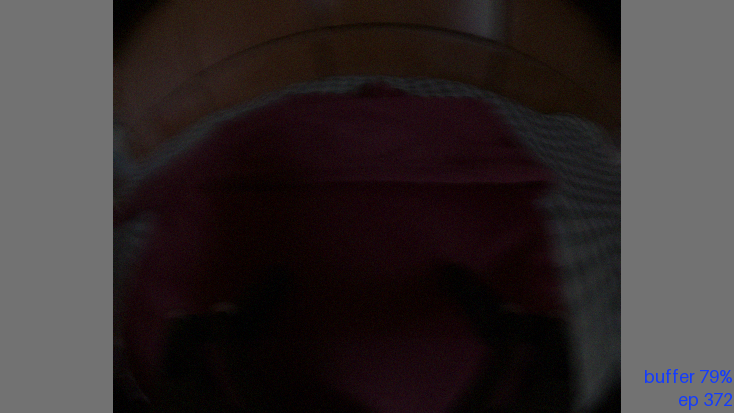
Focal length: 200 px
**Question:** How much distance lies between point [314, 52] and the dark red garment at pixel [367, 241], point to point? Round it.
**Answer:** 17 inches

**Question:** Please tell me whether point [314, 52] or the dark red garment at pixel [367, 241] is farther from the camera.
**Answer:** point [314, 52]

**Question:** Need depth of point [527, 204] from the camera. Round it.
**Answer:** 5 inches

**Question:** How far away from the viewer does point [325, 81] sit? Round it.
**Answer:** 13 inches

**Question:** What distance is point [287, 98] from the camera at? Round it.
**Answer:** 11 inches

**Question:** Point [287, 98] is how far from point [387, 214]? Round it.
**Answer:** 11 inches

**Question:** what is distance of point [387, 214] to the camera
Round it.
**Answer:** 5 inches

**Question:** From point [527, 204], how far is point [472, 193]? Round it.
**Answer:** 2 inches

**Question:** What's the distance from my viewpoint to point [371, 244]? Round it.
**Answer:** 5 inches

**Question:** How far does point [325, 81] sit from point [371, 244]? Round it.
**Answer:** 14 inches

